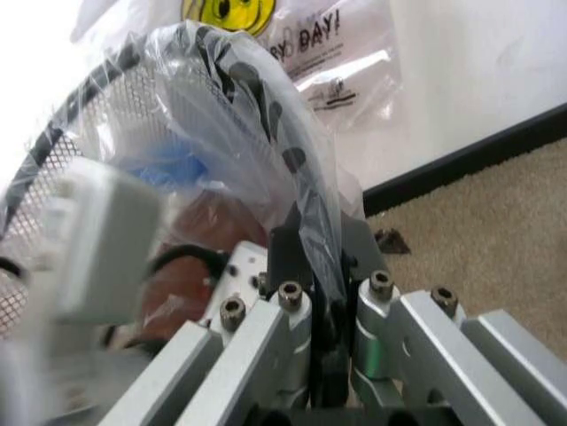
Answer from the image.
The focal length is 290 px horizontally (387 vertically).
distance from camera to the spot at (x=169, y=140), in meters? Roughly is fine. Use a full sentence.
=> In camera coordinates, the spot at (x=169, y=140) has a depth of 0.17 meters.
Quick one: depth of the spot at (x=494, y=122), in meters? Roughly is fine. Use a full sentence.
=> The spot at (x=494, y=122) lies at roughly 0.46 meters from the camera.
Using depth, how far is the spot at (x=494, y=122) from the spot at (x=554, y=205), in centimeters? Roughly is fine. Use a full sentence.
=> A string stretched from the spot at (x=494, y=122) to the spot at (x=554, y=205) would measure 12 centimeters.
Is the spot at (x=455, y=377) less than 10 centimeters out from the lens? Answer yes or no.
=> yes
